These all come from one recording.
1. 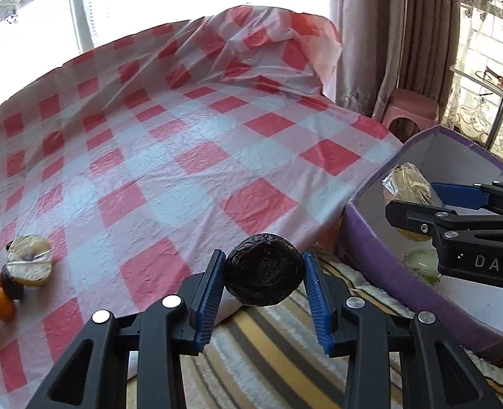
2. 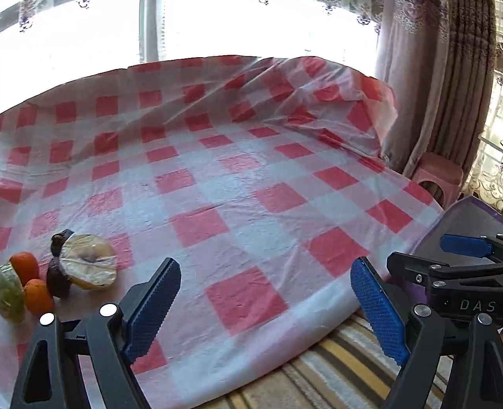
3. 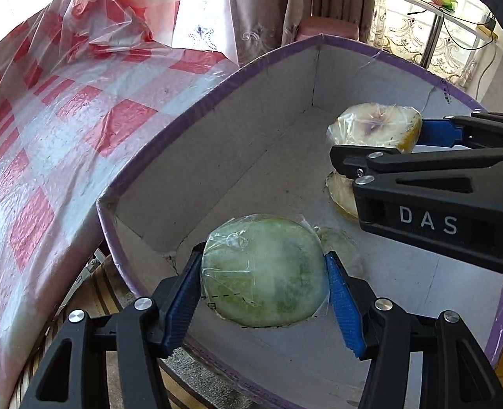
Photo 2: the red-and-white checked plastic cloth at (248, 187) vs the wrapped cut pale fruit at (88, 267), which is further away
the red-and-white checked plastic cloth

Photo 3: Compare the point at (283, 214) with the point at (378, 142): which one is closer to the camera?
the point at (378, 142)

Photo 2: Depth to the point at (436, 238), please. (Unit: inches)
10.2 inches

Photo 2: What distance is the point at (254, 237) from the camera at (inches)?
10.3 inches

